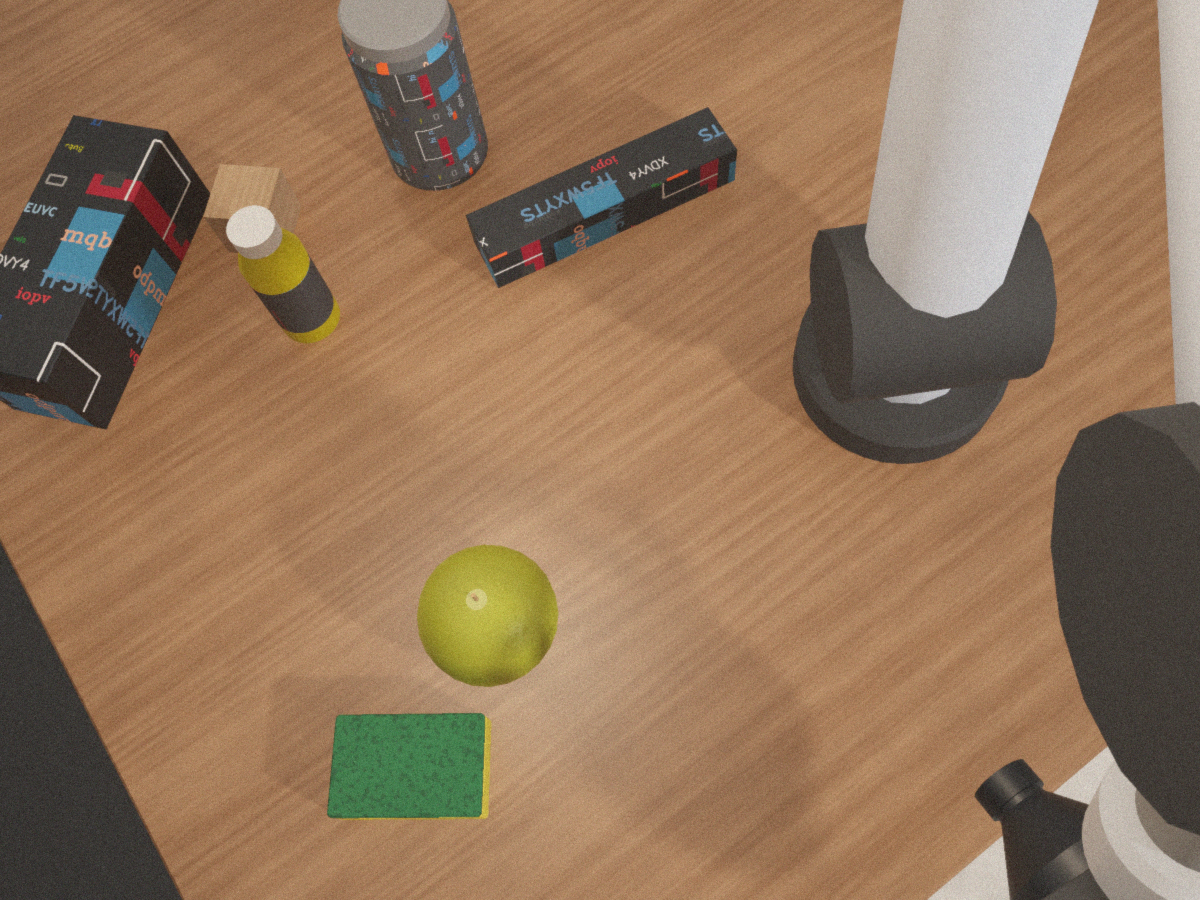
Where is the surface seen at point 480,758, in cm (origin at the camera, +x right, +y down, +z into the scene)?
(-6.8, 17.4, 58.3)

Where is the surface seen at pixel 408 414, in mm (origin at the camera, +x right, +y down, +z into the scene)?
(-129, -24, 697)

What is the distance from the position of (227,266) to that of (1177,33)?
0.66 metres

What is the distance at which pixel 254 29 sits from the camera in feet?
2.74

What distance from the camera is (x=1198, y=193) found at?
0.777 ft

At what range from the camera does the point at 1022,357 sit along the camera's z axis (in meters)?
0.57

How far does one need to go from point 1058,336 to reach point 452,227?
16.78 inches

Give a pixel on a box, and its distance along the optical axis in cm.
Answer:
[603,196], 70.9 cm

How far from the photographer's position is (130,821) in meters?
1.25

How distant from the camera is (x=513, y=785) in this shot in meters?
0.60

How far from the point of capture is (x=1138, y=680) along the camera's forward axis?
0.846 ft

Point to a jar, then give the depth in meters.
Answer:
(416,88), 0.660 meters

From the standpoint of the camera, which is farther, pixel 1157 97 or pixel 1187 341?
pixel 1157 97

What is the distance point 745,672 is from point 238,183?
0.48m

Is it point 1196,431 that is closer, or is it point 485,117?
point 1196,431

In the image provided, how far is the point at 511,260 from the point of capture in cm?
70.6

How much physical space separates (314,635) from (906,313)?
0.40 metres

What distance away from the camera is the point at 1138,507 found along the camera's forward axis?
24.5cm

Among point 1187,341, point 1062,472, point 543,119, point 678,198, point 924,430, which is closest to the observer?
point 1187,341
